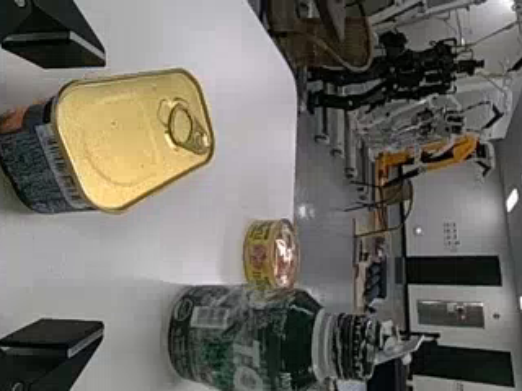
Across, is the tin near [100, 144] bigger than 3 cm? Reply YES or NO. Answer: YES
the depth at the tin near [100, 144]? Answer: ~14.6 cm
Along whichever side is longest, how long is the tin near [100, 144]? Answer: ~10.7 cm
